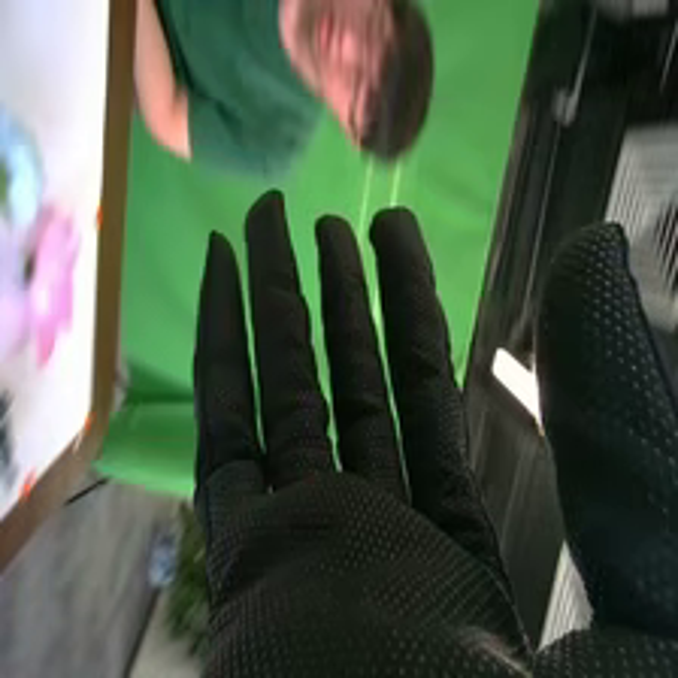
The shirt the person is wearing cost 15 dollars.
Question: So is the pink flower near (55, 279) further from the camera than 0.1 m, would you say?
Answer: yep

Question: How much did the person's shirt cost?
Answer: 15 dollars

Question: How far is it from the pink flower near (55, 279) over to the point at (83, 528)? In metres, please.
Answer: Straight line: 1.8 m.

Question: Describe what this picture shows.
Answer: A hand in a dotted black glove is held open in front of the camera, with a blurry, sideways view of a person and a green screen beyond it and part of a framed, colourful picture or screen at the left.

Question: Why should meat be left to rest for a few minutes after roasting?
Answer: Resting helps the meat hold on to its juices when it is cut.

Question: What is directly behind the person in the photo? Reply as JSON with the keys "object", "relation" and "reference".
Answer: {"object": "green backdrop", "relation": "behind", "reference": "person"}

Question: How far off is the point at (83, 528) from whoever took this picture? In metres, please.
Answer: Its depth is about 1.6 m.

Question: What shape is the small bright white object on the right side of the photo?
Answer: It is a narrow, elongated rectangle.

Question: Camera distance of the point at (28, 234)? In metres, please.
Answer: That's 0.3 m.

